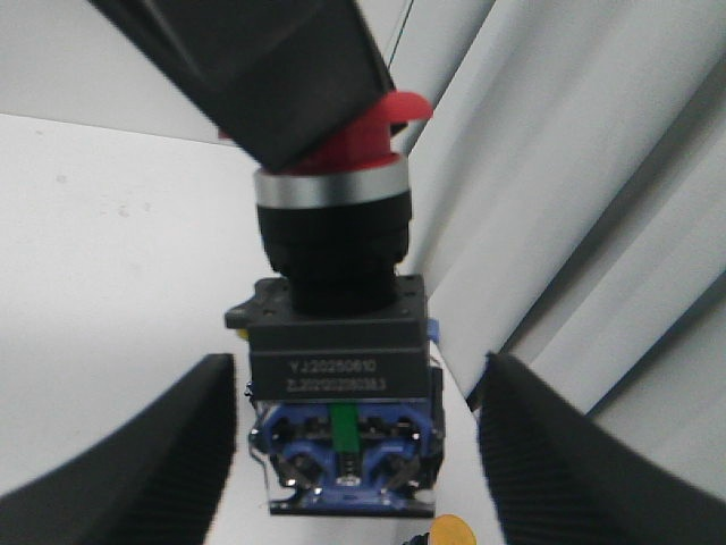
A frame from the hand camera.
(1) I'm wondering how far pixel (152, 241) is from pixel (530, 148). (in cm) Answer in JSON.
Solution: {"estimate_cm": 41.2}
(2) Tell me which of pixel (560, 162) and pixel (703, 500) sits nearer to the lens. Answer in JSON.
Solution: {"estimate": "pixel (703, 500)"}
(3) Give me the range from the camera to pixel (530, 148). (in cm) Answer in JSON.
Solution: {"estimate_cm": 54.5}
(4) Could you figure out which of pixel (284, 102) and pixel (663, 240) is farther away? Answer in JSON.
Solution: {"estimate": "pixel (663, 240)"}
